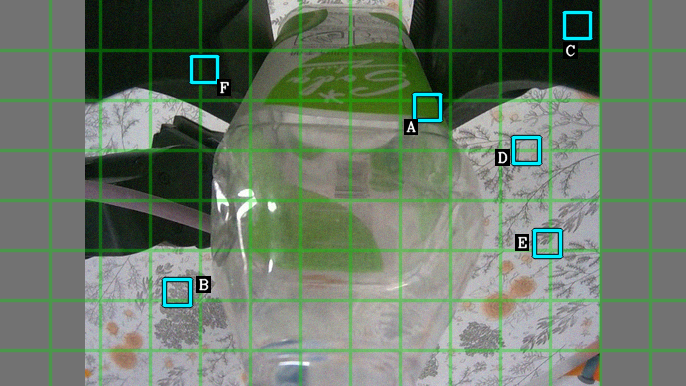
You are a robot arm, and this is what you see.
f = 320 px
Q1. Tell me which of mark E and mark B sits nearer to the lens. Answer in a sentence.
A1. Of mark B and mark E, the one nearer the lens is mark E.

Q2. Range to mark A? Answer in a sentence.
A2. Mark A lies at roughly 3.1 inches from the camera.

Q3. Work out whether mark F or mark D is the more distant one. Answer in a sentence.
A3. Comparing mark F with mark D, the object at greater depth is mark D.

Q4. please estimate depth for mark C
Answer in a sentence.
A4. Mark C sits 1.7 inches from the camera.

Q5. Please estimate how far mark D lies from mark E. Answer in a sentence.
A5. Measured in 3D, the distance from mark D to mark E is 5.0 inches.

